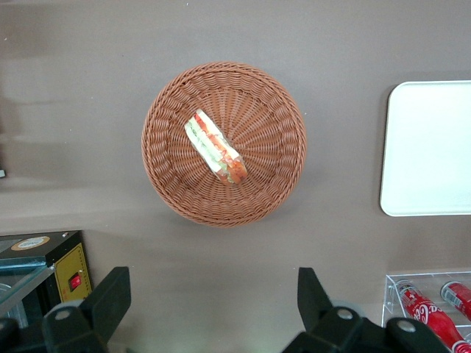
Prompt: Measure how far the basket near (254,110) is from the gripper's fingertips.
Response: Estimated at 0.417 metres.

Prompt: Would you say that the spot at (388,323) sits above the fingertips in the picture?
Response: No.

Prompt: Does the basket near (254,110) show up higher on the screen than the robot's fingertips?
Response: Yes.

